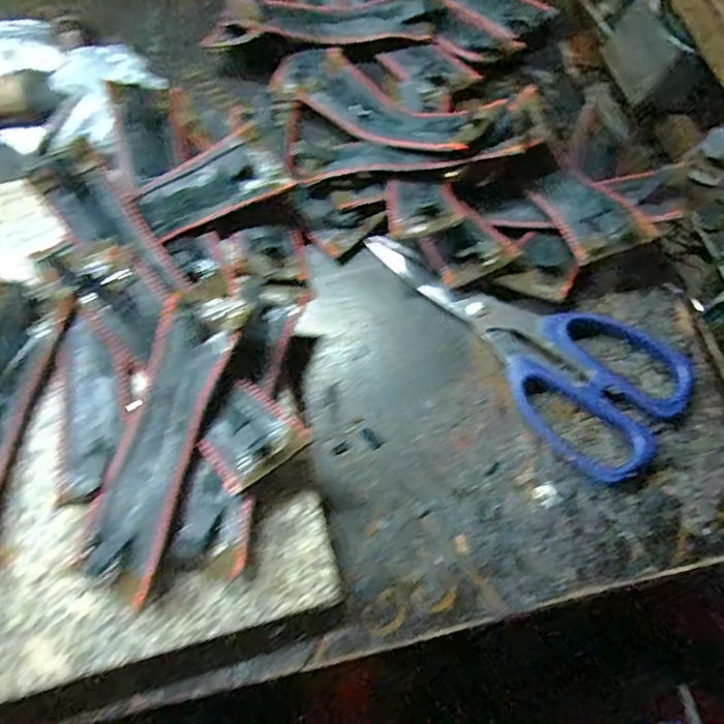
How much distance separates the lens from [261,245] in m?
0.328

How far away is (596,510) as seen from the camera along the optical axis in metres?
0.282

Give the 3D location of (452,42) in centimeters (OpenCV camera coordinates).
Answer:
(6.0, -21.1, 38.9)

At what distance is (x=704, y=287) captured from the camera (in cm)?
89.0

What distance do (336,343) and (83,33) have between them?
0.914ft

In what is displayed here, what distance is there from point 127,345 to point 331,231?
13.0 centimetres

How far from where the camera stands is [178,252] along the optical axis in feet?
1.016

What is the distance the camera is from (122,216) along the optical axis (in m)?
0.307

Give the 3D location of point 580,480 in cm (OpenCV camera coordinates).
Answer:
(10.7, 5.8, 28.6)

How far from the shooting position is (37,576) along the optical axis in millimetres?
258

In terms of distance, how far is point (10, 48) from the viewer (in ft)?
1.269

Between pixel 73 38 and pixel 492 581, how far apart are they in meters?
0.418

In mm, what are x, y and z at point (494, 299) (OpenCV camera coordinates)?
(72, -34, 318)

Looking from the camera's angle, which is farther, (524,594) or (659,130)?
(659,130)

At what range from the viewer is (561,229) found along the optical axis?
315 mm

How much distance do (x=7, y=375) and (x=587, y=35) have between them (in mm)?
1133

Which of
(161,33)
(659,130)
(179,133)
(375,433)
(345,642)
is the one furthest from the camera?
(659,130)

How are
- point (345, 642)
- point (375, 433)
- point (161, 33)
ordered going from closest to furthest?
point (345, 642) < point (375, 433) < point (161, 33)

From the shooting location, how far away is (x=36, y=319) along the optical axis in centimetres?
29.3

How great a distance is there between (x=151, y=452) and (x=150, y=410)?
0.066ft

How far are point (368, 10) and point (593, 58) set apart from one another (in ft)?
2.850

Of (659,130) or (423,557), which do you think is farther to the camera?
(659,130)

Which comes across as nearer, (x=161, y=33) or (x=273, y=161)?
(x=273, y=161)
